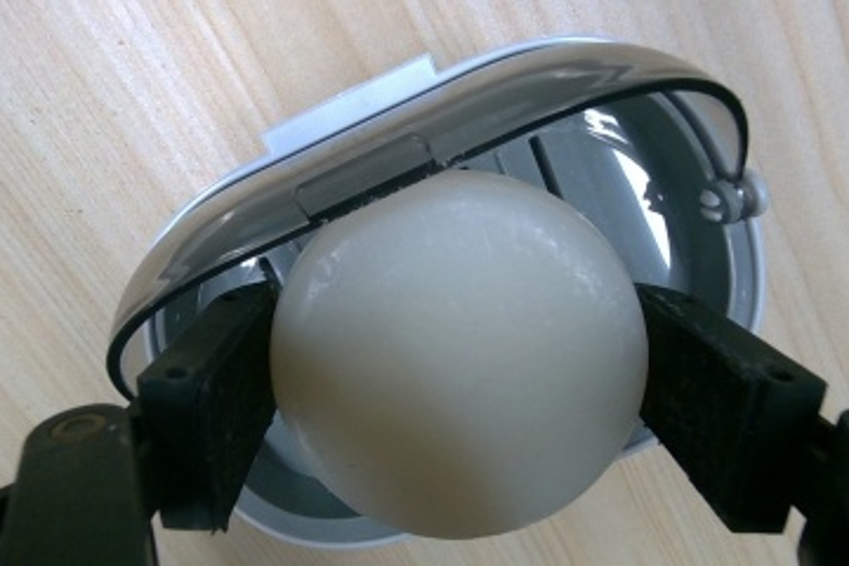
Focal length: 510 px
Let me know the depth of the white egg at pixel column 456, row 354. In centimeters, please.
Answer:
7.8
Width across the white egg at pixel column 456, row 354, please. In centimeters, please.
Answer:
6.0
